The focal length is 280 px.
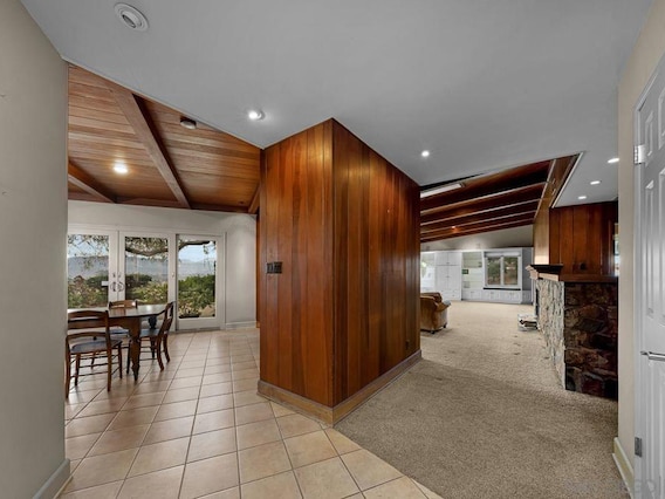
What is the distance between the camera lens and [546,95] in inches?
81.7

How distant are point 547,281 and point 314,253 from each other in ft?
13.5

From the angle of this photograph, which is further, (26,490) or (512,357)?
(512,357)

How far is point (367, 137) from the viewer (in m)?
2.78

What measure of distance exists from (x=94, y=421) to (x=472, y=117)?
419 cm

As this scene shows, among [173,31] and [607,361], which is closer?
[173,31]

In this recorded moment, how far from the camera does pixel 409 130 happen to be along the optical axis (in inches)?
103

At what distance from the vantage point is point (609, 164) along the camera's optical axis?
11.3 ft

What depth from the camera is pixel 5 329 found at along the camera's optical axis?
127 centimetres

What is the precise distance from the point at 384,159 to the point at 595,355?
3.04 meters

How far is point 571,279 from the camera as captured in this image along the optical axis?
9.68 feet

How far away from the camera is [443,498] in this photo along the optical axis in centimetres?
164

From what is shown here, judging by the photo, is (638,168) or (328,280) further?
(328,280)

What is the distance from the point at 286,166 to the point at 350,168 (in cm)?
64

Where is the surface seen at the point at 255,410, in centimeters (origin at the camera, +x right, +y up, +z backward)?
(-72, -151, -264)

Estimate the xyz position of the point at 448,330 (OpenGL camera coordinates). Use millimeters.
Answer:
(2472, -1729, -6021)

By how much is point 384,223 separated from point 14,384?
3024 mm

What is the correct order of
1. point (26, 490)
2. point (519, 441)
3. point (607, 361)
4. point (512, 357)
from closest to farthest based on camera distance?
point (26, 490), point (519, 441), point (607, 361), point (512, 357)

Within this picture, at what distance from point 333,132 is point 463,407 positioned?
9.25 feet

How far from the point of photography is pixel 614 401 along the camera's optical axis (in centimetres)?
282

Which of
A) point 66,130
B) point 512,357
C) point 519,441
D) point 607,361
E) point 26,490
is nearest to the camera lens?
point 26,490

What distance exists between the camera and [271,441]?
2174mm

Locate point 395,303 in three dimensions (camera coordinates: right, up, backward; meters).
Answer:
(0.76, -0.66, -3.45)
